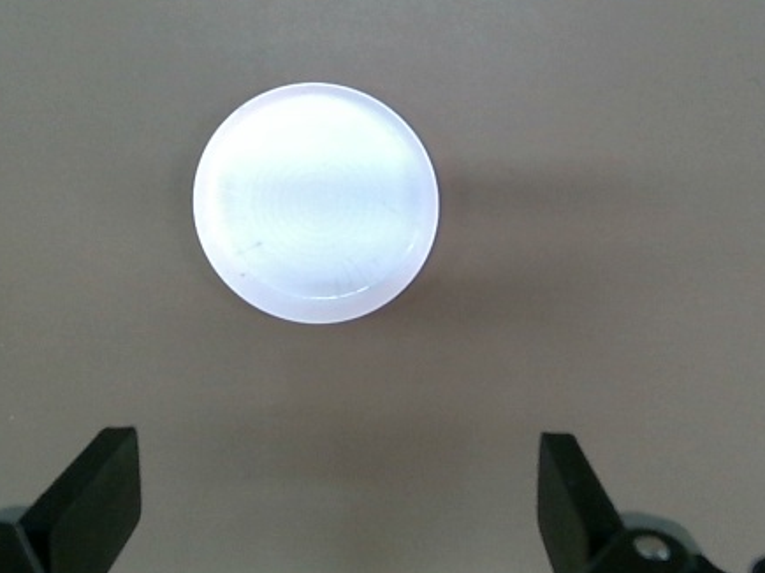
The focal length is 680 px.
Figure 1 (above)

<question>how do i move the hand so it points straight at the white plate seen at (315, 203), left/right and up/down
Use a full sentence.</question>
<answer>Aiming the tool tip at the white plate seen at (315, 203) without moving forward requires 4.3 centimetres left and 1.6 centimetres up.</answer>
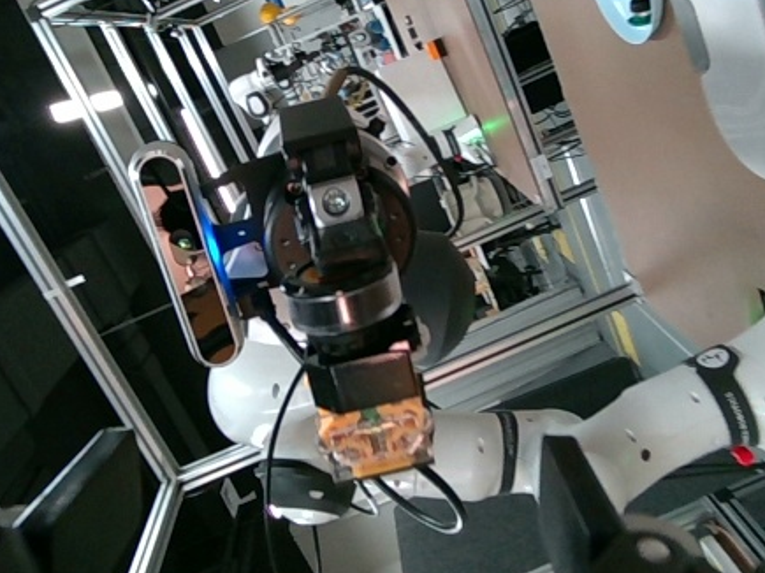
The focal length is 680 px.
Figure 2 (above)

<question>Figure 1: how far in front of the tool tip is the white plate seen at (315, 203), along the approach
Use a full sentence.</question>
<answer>Along where the gripper points, the separation between its tips and the white plate seen at (315, 203) is 36.6 centimetres.</answer>
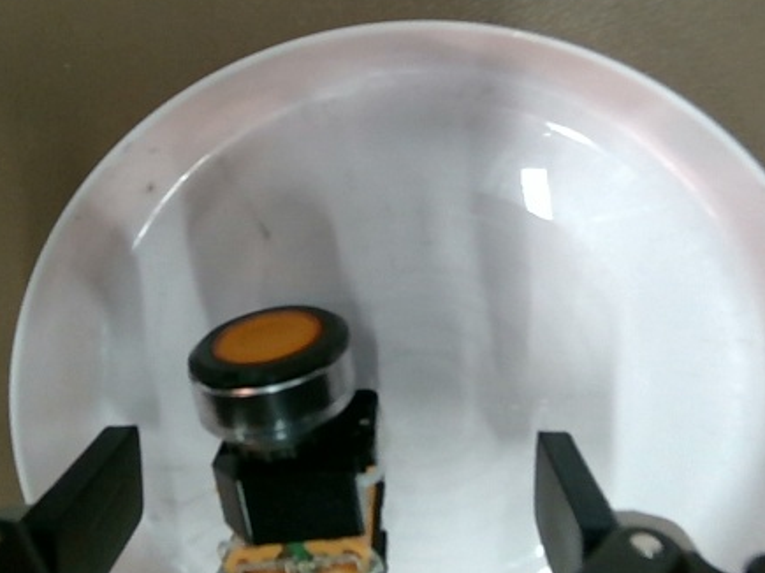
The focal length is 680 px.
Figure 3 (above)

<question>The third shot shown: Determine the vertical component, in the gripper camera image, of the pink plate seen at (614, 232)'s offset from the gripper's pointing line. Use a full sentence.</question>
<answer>For the arm to point straight at the pink plate seen at (614, 232), its up/down shift in the gripper's own frame is 5.4 centimetres up.</answer>
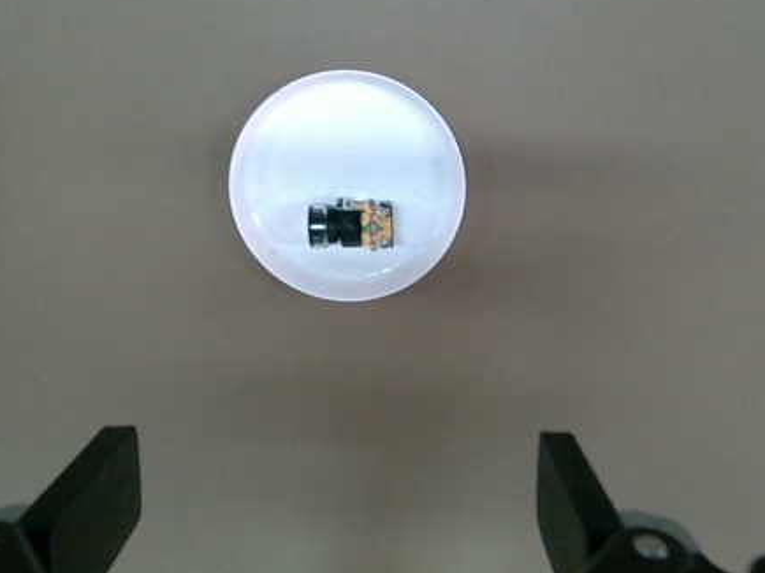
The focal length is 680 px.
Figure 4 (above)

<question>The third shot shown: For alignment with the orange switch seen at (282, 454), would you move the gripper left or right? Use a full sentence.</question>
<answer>With the gripper as reference, the orange switch seen at (282, 454) sits to the left.</answer>
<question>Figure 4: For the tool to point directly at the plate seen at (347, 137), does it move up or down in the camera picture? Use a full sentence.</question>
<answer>To line up on the plate seen at (347, 137), the camera view shows the gripper should go up.</answer>
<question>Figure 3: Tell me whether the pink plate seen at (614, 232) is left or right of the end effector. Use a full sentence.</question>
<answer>To reach the pink plate seen at (614, 232), the hand has to go right.</answer>
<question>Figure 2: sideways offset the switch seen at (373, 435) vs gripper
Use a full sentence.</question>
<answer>Centering the tool tip on the switch seen at (373, 435) calls for a sideways translation of 0.6 centimetres right.</answer>
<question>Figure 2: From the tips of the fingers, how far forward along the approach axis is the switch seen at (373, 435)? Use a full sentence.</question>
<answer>The switch seen at (373, 435) lies ahead of the gripper tips, along the gripper axis, by 3.9 centimetres.</answer>
